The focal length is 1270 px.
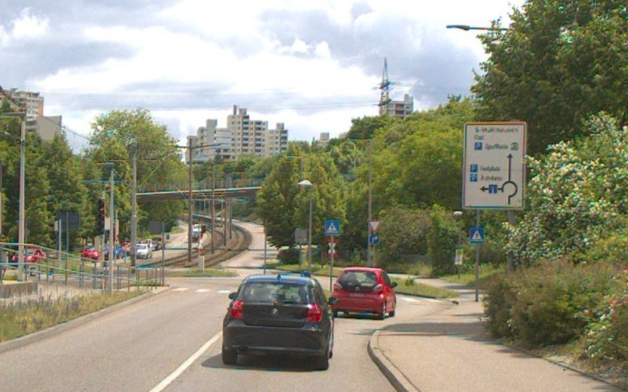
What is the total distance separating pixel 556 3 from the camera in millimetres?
32600

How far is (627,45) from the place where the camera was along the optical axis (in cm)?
3263

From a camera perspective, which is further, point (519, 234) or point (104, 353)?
point (519, 234)

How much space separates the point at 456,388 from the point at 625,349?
10.8 feet

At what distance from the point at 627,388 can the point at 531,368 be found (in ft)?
10.4

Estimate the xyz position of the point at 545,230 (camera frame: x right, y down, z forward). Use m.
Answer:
(4.97, 0.72, 28.02)

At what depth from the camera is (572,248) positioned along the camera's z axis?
26.6 m

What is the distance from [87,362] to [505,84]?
55.1ft

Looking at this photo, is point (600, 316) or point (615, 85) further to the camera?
point (615, 85)

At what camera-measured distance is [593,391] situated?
50.9ft

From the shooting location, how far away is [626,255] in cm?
2382

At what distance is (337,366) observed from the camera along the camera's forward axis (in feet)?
68.2

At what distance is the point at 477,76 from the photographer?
113ft

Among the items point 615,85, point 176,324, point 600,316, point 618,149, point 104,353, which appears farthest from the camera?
point 615,85

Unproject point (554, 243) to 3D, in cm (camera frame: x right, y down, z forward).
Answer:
(499, 96, 2706)

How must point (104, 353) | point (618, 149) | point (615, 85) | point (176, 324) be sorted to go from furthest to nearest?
point (615, 85)
point (176, 324)
point (618, 149)
point (104, 353)

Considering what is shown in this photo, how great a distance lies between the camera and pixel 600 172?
90.0 feet

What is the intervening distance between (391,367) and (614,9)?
15.1 m

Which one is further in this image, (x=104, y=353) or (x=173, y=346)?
(x=173, y=346)

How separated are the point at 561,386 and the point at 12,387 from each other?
686 centimetres

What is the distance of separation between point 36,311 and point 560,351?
1293 centimetres

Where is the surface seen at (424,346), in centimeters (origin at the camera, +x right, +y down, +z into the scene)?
(207, 270, 2403)

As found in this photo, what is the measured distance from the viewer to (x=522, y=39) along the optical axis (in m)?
32.2
